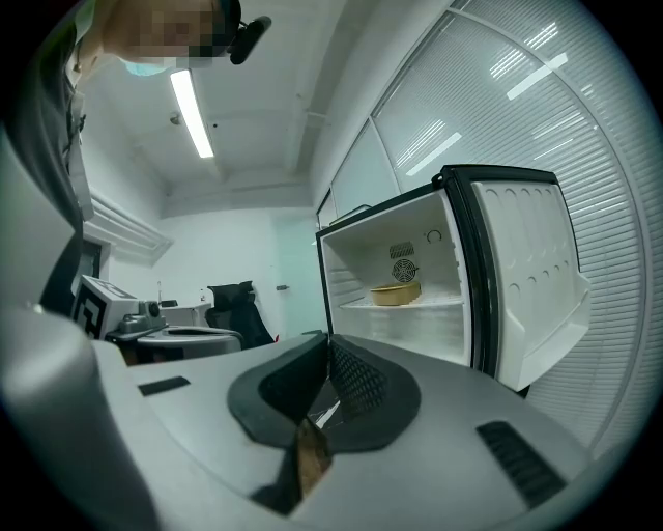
Input: Camera-to-point at (319, 276) range?
A. 1.3m
B. 0.6m
C. 2.7m
Output: C
Input: Compare the point at (307, 254) with the point at (394, 121): which one is closer to the camera?
A. the point at (394, 121)
B. the point at (307, 254)
Output: A
Input: Please report the distance between the lens and the point at (298, 137).
A. 3.4m
B. 2.0m
Output: B
Input: From the camera's viewpoint, is the point at (256, 201) closer in than the point at (337, 301)?
A. Yes
B. No
Output: B
